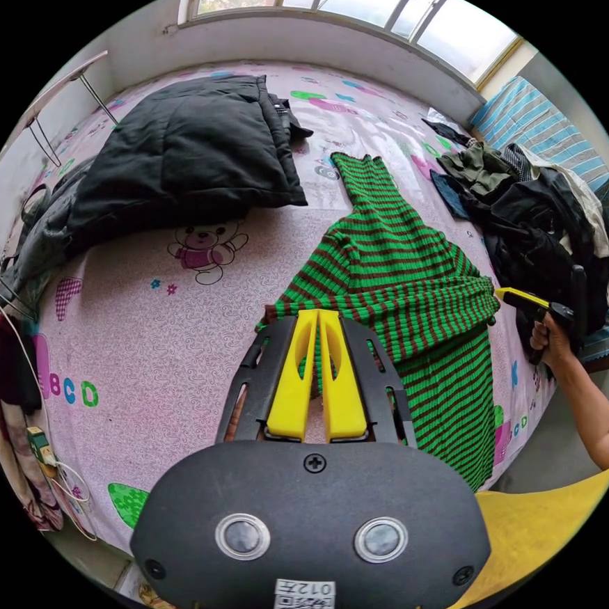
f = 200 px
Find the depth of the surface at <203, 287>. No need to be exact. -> ~25 cm
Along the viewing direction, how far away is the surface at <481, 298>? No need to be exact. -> ~30 cm
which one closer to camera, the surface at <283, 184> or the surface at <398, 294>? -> the surface at <283, 184>
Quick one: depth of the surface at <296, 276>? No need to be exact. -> ~27 cm
